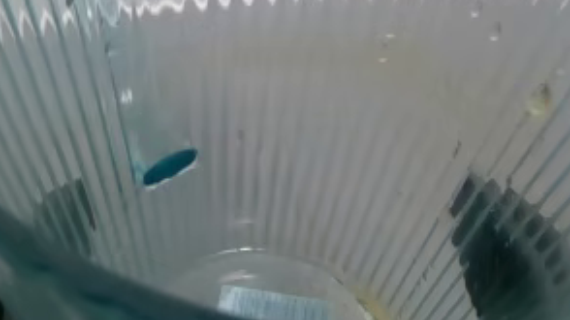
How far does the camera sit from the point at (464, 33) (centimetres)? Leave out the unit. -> 12.2
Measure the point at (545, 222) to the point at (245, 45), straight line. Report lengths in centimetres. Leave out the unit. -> 6.7
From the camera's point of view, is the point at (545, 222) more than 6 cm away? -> Yes
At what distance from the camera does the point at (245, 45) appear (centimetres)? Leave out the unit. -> 13.4
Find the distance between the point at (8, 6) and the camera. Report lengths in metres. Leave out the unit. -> 0.093
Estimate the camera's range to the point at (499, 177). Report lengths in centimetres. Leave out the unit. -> 12.0
